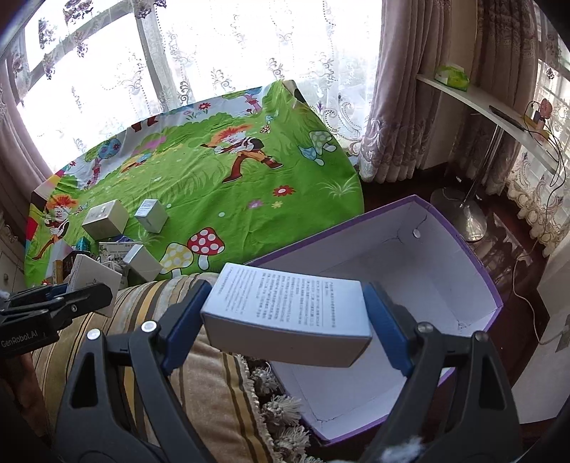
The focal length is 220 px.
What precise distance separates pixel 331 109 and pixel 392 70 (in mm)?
357

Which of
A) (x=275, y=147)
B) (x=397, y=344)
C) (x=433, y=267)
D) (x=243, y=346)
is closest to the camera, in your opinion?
(x=397, y=344)

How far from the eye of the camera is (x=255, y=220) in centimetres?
32.5

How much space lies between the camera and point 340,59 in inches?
27.66

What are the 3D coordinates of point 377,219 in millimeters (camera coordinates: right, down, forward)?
(138, -3, 320)

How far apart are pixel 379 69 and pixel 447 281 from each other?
857 millimetres

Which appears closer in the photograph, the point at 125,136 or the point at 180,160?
the point at 180,160

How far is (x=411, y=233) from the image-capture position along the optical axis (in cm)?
36.4

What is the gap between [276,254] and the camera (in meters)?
0.278

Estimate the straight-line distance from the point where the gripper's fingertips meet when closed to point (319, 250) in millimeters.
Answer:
190

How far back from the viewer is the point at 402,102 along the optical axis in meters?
0.741

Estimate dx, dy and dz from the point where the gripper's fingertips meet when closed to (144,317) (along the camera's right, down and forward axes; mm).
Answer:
(-136, 54, 30)

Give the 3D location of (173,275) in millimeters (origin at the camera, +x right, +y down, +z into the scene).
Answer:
(-162, 76, 272)

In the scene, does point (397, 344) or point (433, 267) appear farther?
point (433, 267)

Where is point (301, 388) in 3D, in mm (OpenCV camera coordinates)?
(18, 242, 250)

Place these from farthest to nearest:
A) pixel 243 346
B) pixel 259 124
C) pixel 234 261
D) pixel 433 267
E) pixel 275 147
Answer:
pixel 259 124
pixel 275 147
pixel 433 267
pixel 234 261
pixel 243 346

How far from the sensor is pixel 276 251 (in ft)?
0.907

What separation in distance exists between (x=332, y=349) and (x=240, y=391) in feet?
0.288

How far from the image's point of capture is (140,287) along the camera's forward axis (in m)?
0.209

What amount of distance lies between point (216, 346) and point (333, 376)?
0.241m

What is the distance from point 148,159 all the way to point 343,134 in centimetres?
92.9

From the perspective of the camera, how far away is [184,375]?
0.115 m

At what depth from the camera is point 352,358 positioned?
0.318 ft

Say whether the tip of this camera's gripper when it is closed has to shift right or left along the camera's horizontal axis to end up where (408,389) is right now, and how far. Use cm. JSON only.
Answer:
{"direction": "right", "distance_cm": 3.4}

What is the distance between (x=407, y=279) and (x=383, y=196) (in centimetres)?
90.4

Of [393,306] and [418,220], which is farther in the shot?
[418,220]

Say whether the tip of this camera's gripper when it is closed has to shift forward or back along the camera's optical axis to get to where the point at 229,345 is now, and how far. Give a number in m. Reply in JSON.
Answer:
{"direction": "back", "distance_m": 0.027}
